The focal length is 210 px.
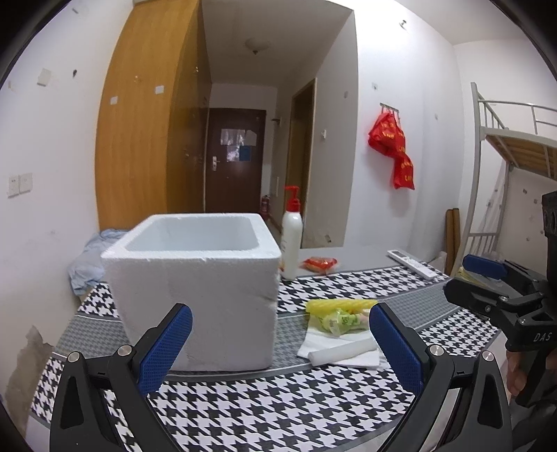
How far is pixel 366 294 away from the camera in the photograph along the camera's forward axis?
42.3cm

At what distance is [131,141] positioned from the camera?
1.046m

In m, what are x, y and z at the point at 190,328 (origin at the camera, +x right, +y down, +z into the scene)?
(-0.049, 0.047, 0.103)

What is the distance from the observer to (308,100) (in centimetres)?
224.0

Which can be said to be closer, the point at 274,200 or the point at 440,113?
the point at 440,113

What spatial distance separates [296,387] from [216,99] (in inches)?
162.72

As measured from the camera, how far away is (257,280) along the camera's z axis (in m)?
0.194

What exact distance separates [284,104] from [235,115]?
3.117 ft

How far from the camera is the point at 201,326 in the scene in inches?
7.73

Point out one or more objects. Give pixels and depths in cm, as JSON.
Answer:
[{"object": "green wrapped packet", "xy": [341, 322], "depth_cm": 29.6}, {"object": "white foam box", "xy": [194, 296], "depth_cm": 18.3}, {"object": "white roll", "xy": [345, 352], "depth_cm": 25.9}]

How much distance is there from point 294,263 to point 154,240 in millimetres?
286

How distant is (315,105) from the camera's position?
6.149 feet

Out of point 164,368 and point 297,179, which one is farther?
point 297,179

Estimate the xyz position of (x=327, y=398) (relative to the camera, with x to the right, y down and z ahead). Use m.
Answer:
(0.055, 0.185, 0.200)

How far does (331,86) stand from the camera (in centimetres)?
153.2

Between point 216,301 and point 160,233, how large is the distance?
0.582 ft

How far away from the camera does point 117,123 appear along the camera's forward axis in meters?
0.964

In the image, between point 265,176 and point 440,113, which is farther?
point 265,176
